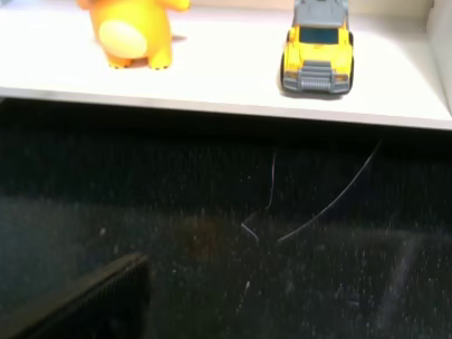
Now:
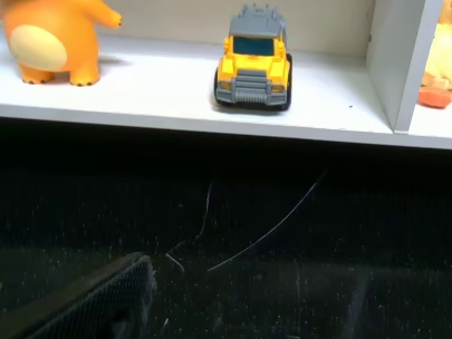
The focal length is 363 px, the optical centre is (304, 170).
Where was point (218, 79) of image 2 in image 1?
[284, 69]
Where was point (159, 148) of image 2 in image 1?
[224, 117]
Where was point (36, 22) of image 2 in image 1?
[119, 17]
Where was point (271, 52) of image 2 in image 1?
[336, 41]
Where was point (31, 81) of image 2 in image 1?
[116, 67]
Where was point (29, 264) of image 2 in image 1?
[133, 230]
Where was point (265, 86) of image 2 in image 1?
[329, 75]
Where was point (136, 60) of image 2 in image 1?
[202, 33]
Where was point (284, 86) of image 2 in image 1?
[347, 74]
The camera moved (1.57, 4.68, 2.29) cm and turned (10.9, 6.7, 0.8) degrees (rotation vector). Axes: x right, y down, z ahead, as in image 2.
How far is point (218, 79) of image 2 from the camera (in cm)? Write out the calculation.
Same point in image 1: (284, 69)
Lens distortion: small
With the camera's turn undone = (284, 69) rotated by (-10.9, -6.7, -0.8) degrees = (241, 140)
Disparity in y = 140 − 79 = 61 px
Pixels from centre = 140 − 170 = -30 px
Depth = (focal length × move down − pixels from centre × move ahead) ÷ disparity = (363 × 4.68 − (-30) × 2.29) ÷ 61 = (1698.84 − (-68.7)) ÷ 61 = 1767.54 ÷ 61 = 29.0 cm
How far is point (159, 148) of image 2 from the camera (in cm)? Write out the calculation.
Same point in image 1: (224, 117)
Lens distortion: small
With the camera's turn undone = (224, 117) rotated by (-10.9, -6.7, -0.8) degrees = (179, 187)
Disparity in y = 187 − 148 = 39 px
Pixels from centre = 187 − 170 = 17 px
Depth = (focal length × move down − pixels from centre × move ahead) ÷ disparity = (363 × 4.68 − 17 × 2.29) ÷ 39 = (1698.84 − 38.93) ÷ 39 = 1659.91 ÷ 39 = 42.6 cm
